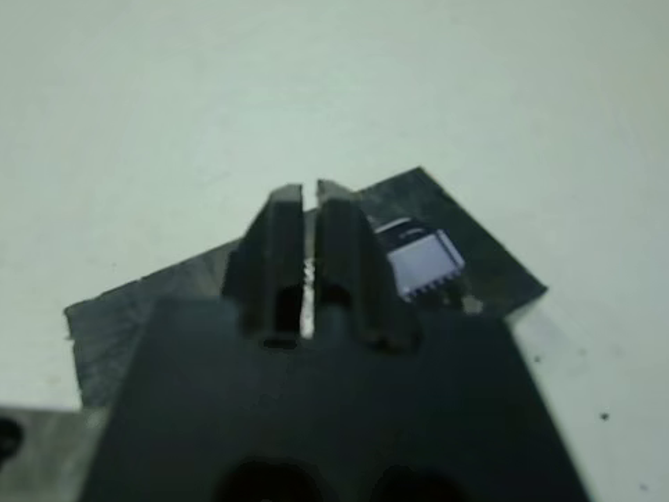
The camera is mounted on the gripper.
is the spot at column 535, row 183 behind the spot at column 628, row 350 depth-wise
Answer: yes
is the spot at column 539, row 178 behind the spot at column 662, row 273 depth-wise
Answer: yes
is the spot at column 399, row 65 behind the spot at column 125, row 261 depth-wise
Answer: yes
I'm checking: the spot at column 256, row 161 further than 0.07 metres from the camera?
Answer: yes
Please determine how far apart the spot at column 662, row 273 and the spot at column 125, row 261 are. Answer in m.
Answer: 0.181 metres
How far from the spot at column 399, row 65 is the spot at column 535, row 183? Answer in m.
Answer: 0.095 metres
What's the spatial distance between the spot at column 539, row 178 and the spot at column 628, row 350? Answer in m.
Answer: 0.072 metres
